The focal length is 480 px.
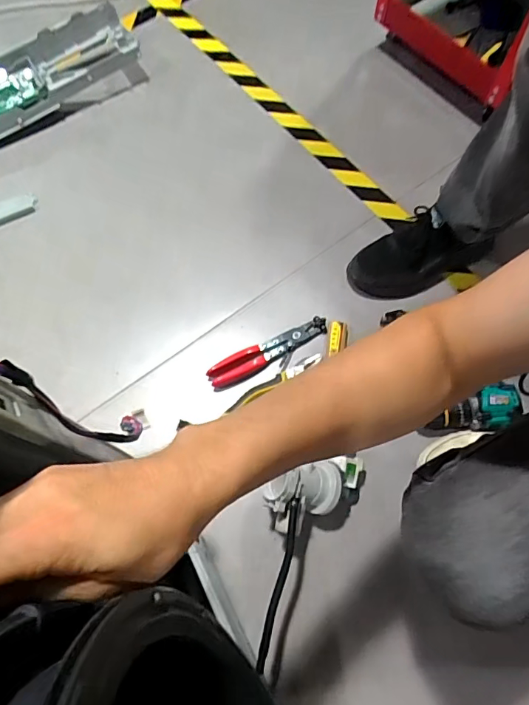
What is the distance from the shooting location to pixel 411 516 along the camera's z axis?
0.403m

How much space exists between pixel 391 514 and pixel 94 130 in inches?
37.57

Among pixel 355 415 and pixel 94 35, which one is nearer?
pixel 355 415

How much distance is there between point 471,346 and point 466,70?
39.65 inches

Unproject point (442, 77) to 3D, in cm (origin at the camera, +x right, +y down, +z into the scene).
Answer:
(39.9, -61.6, 106.3)

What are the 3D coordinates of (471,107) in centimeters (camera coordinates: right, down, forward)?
(43.2, -51.0, 98.9)

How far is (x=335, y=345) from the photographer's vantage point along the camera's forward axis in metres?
0.775

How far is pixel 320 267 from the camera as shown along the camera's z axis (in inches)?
33.46

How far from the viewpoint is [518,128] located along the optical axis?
495mm

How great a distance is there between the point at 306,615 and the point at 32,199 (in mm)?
890

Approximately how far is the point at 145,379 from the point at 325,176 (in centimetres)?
55.1

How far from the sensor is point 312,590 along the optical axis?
669mm

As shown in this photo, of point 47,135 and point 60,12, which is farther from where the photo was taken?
point 60,12

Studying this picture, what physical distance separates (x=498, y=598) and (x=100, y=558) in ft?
0.960

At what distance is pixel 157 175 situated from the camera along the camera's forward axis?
1.040 m

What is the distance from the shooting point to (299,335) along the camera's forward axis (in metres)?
0.807

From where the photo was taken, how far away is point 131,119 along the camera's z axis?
3.284ft

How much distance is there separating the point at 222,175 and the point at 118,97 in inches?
11.43

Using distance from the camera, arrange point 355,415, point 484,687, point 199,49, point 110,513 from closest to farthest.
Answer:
point 110,513, point 355,415, point 484,687, point 199,49

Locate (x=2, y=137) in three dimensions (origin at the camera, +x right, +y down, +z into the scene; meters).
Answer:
(-0.545, -0.447, 0.988)

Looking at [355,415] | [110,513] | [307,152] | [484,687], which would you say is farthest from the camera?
[307,152]

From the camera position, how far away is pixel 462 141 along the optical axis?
4.231 ft

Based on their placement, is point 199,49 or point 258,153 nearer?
point 258,153
